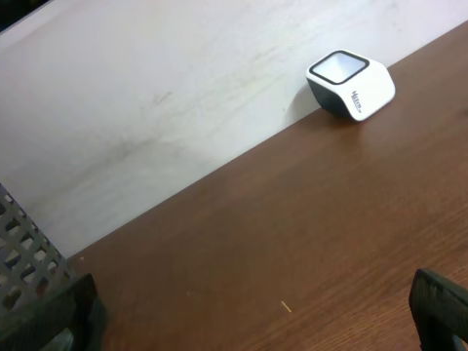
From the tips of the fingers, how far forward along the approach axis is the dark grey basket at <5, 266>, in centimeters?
18.3 centimeters

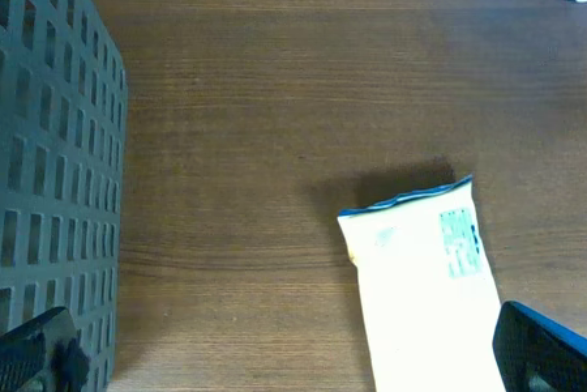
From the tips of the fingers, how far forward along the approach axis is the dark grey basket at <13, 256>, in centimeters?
10.2 centimeters

